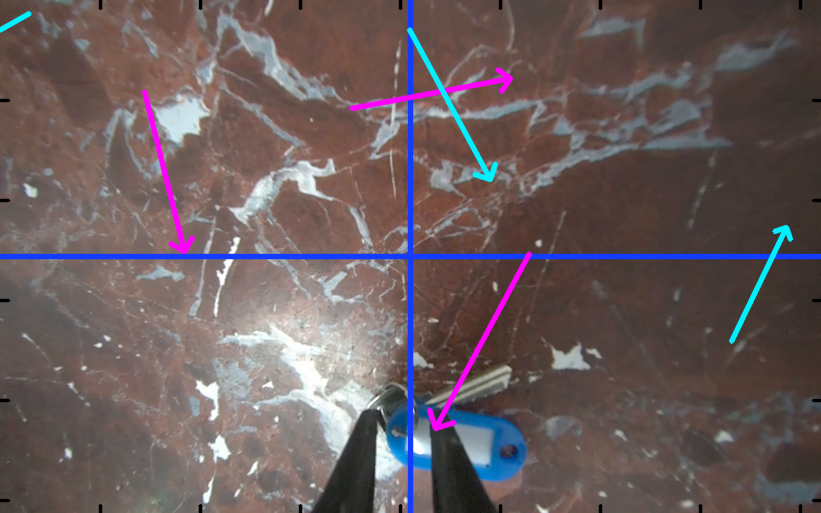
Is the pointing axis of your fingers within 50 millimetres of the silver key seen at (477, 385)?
Yes

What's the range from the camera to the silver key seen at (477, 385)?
Roughly 101 millimetres from the viewpoint.

